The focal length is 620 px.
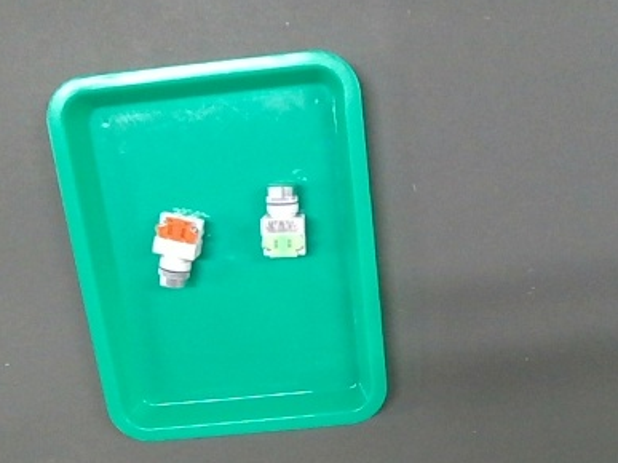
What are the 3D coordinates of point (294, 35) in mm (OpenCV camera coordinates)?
(-12, -164, 543)

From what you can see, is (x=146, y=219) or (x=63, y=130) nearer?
(x=63, y=130)

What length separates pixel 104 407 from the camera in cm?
60.6

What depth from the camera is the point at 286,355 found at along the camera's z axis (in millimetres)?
585

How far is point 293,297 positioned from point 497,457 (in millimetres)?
261

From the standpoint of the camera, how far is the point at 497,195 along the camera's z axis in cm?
55.3

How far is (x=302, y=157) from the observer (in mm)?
557

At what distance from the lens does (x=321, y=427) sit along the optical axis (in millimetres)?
597

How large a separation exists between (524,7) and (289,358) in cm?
37.1

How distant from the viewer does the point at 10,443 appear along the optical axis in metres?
0.617

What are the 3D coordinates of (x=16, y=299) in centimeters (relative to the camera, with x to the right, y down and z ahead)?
(-27.7, 6.5, 59.3)

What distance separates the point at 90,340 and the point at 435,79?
1.313 feet

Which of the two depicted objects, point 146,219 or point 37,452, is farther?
point 37,452

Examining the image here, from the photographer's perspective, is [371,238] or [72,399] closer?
[371,238]

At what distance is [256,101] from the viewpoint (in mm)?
551

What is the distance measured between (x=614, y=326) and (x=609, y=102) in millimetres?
204

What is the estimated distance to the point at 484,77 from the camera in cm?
53.9

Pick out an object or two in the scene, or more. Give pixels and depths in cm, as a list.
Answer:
- green tray (237, 391): 59.4 cm
